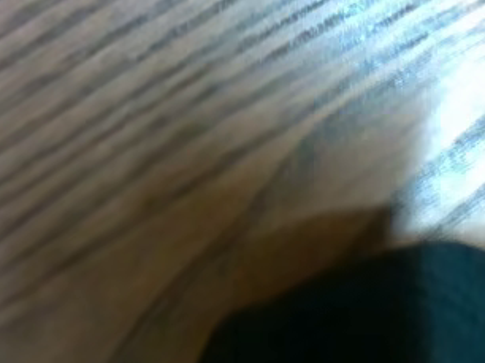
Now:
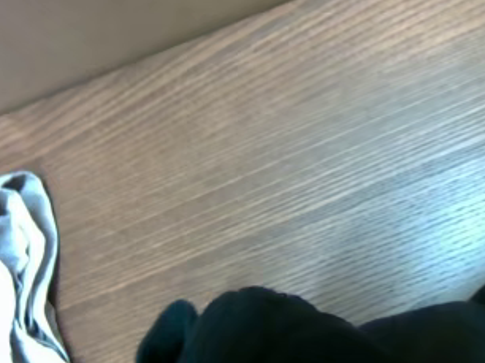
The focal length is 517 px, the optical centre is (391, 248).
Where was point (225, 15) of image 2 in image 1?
out of view
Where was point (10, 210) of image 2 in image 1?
out of view
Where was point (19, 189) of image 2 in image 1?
out of view
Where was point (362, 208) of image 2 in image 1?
out of view
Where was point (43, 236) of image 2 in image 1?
out of view
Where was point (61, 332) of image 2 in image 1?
out of view
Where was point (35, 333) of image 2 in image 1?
out of view
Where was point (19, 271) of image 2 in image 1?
out of view
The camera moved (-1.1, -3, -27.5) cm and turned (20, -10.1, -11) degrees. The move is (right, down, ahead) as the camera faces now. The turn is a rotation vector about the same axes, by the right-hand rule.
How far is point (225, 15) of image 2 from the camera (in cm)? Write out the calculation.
In image 1: out of view, so can't triangulate
Estimated depth: about 39.4 cm
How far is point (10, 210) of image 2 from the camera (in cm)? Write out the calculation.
In image 1: out of view, so can't triangulate
Estimated depth: about 35.5 cm
